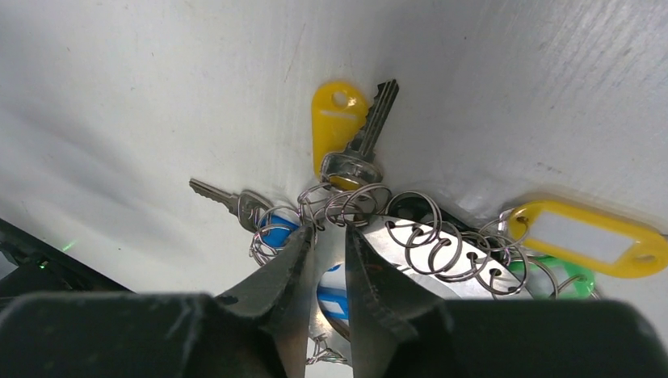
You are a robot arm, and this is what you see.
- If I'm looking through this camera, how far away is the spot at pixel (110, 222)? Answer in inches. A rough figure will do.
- 10 inches, roughly.
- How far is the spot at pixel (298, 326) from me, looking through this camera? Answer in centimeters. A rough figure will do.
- About 9 centimeters.
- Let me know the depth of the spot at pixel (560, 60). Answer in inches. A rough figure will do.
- Roughly 4 inches from the viewpoint.
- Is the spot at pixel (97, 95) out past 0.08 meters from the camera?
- yes
